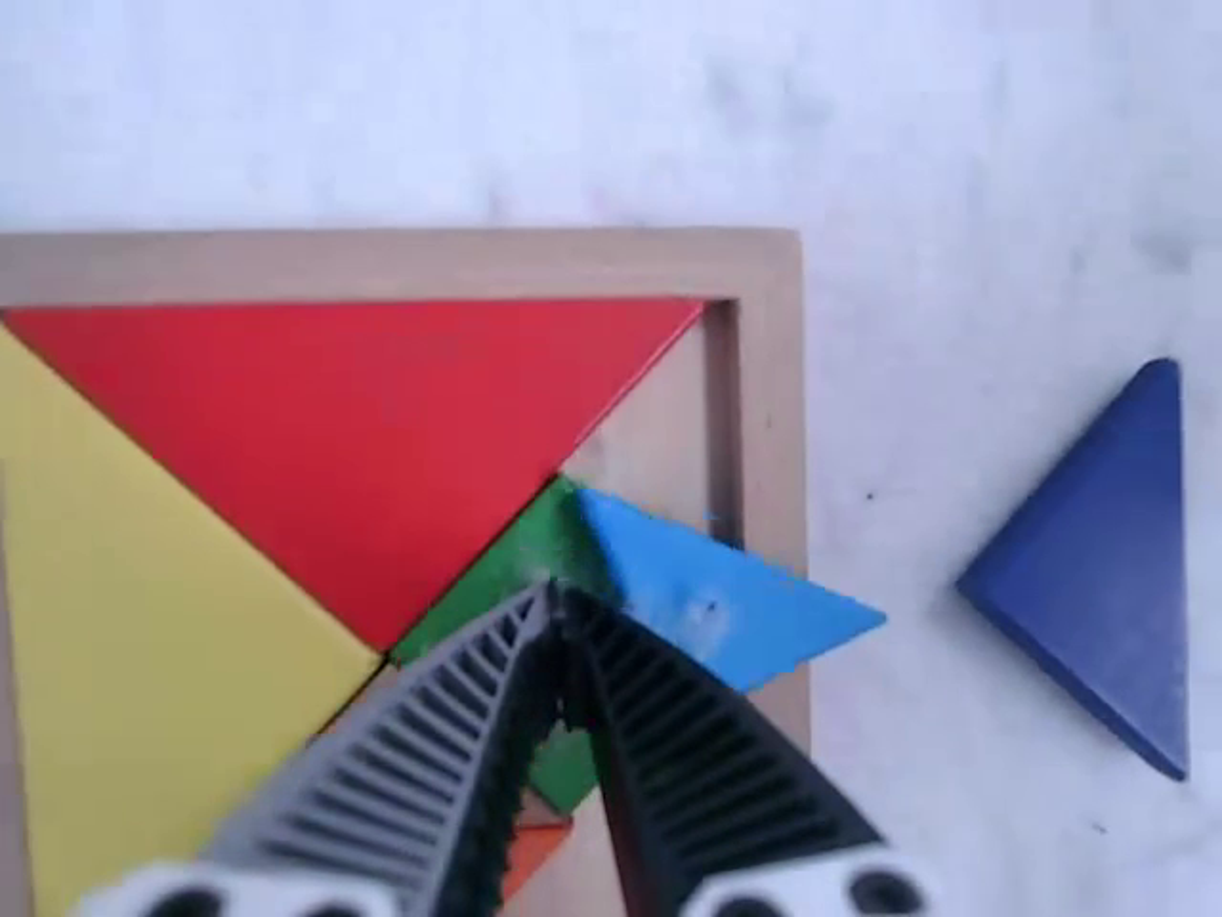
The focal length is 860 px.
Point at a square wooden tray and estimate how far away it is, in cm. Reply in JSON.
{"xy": [764, 268], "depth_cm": 12.4}
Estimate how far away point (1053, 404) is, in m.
0.137
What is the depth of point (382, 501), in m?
0.120
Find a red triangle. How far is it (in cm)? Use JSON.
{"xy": [365, 430], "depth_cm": 12.0}
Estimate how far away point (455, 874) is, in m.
0.081
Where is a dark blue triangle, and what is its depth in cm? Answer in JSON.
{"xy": [1098, 562], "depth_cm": 13.0}
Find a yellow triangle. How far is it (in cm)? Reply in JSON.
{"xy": [134, 652], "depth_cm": 11.9}
